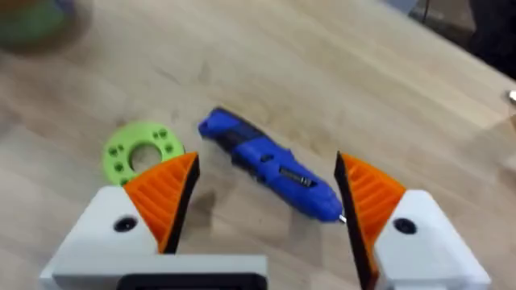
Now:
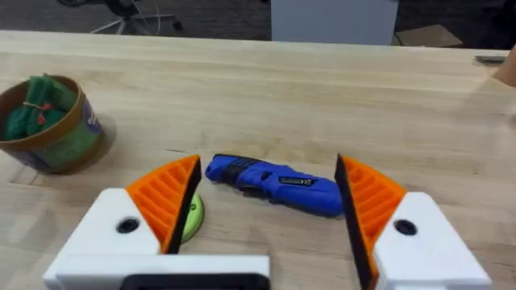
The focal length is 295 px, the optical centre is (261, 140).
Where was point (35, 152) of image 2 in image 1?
out of view
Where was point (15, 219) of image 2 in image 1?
out of view
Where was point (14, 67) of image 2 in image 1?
out of view
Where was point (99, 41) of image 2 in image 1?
out of view
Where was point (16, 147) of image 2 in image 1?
out of view
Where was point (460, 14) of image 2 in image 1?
out of view
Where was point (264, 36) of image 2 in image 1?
out of view
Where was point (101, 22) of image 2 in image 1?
out of view
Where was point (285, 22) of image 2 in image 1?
out of view
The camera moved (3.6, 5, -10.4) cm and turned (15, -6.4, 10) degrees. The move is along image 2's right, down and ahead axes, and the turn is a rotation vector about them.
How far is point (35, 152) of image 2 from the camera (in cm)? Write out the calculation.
In image 1: out of view, so can't triangulate
Estimated depth ~ 39.9 cm
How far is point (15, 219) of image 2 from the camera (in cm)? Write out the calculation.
In image 1: out of view, so can't triangulate
Estimated depth ~ 41.7 cm
